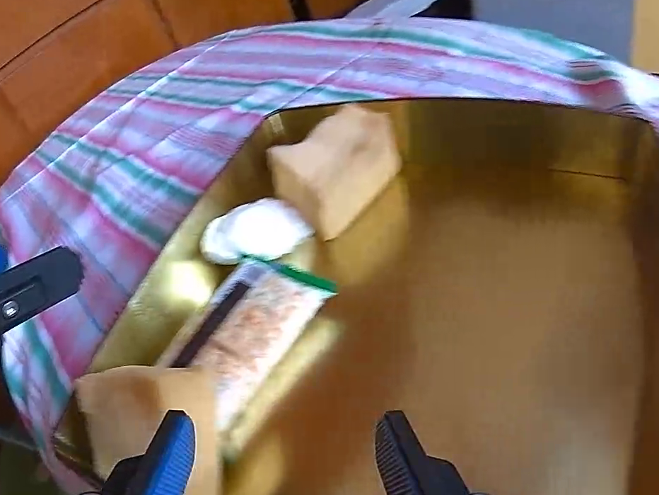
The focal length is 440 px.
Which side of the photo is the striped cloth @ x=110, y=183 on, left or right?
Left
If you stood in front of the camera looking at it, would the striped cloth @ x=110, y=183 be on your right?
Yes
